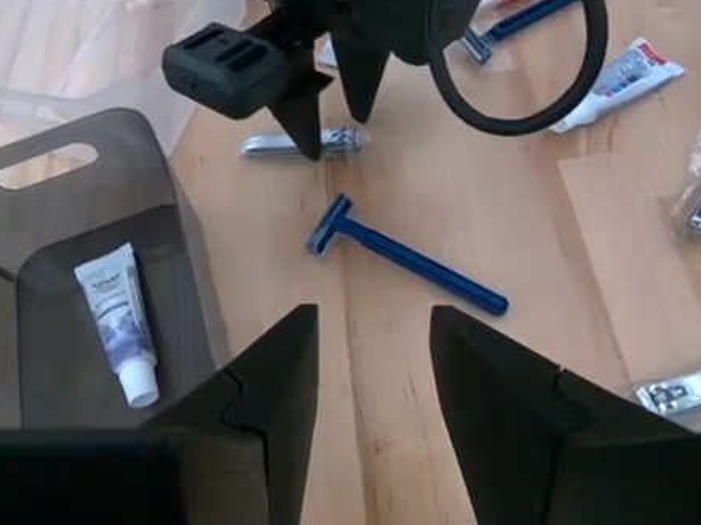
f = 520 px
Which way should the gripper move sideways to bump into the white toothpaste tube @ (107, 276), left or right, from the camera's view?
Left.
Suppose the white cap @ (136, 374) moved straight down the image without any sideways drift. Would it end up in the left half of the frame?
Yes.
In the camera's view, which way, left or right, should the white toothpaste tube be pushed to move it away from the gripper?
Left.
